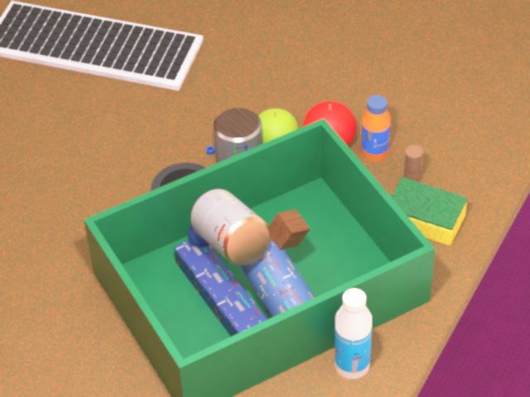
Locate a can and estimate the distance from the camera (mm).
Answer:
[230, 227], 1960 mm

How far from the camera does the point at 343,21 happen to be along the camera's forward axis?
250.6cm

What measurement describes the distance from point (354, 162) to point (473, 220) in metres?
0.220

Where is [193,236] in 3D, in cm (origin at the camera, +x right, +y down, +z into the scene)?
(-10.4, 5.5, 209.0)

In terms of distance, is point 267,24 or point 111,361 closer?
point 111,361

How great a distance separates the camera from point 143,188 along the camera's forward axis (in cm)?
225.3

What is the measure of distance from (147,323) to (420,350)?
1.282ft

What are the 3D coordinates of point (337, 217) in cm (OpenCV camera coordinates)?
(11.1, 2.8, 219.8)

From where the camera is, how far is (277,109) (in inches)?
89.42

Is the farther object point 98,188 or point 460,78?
point 460,78

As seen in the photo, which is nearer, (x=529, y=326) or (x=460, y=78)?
(x=460, y=78)

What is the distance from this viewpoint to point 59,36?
2.474 meters

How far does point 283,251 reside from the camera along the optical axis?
6.706 ft

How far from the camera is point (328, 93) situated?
93.89 inches

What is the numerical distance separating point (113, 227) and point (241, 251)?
0.214 meters

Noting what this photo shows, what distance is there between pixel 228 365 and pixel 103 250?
24.9 centimetres

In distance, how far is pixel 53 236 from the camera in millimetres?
2190

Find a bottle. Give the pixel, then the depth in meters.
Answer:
(376, 129), 2.226 meters

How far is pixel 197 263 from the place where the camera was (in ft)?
6.874
